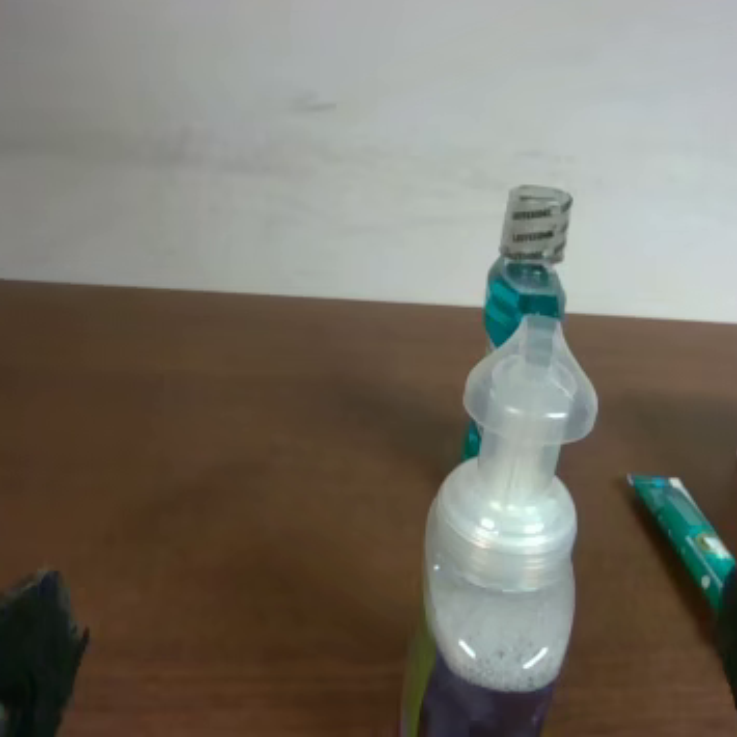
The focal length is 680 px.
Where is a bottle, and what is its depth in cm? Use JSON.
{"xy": [501, 526], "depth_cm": 18.7}
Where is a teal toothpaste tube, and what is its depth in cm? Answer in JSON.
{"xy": [708, 561], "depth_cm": 34.2}
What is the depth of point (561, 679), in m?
0.293
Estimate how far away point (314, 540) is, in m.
0.353
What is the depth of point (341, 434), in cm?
44.1
